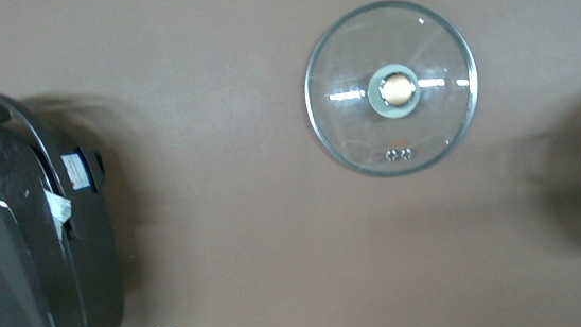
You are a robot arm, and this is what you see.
The lid at (391,78) lies at roughly 54 cm from the camera.
Side to side, the width of the lid at (391,78) is about 24 cm.
